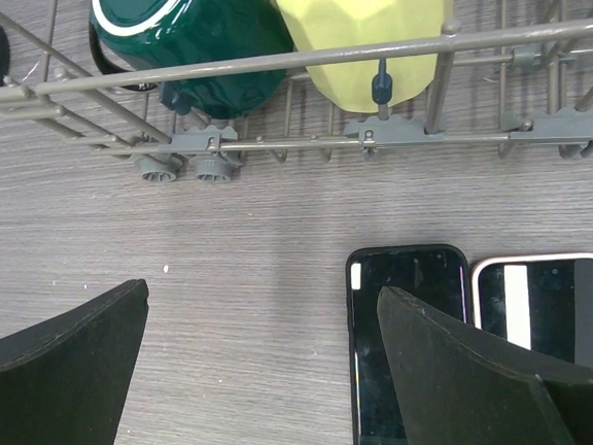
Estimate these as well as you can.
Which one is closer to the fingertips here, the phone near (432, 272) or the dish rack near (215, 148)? For the phone near (432, 272) versus the dish rack, the item nearer the tool tip is the dish rack.
